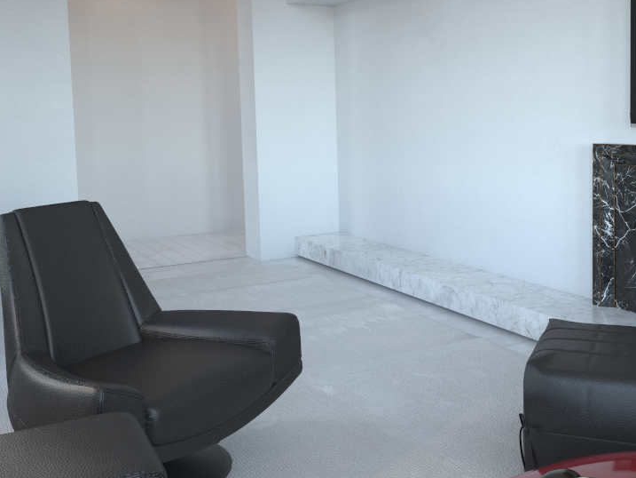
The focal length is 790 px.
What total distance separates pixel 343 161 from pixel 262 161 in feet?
2.08

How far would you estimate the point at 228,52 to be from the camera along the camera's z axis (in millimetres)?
7229

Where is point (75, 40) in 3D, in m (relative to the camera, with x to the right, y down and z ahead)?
(-2.03, -1.67, 6.64)

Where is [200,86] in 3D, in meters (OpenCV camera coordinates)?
(-1.07, -1.39, 7.16)

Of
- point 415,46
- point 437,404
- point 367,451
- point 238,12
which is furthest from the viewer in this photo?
point 238,12

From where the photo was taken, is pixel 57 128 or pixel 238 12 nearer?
pixel 57 128

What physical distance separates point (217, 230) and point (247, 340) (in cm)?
493

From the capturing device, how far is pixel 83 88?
22.1 ft

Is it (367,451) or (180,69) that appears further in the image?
(180,69)

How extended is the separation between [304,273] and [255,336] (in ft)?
9.34

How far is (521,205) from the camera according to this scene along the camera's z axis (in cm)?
420

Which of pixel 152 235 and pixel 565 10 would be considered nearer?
pixel 565 10

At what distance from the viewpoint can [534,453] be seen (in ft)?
7.44

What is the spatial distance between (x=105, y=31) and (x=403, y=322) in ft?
13.5

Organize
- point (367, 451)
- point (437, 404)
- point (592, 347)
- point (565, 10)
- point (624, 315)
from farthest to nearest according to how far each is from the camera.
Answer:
1. point (565, 10)
2. point (624, 315)
3. point (437, 404)
4. point (367, 451)
5. point (592, 347)

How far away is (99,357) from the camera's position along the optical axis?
257cm

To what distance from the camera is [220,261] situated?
5958 millimetres

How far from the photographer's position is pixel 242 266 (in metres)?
5.74

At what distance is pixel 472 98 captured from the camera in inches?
176

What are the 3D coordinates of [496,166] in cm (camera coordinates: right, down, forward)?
(100, -41, 436)

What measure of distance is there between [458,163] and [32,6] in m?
2.85

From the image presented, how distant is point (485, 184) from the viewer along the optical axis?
4.46 metres

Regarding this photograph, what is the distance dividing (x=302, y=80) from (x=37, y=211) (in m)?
3.54
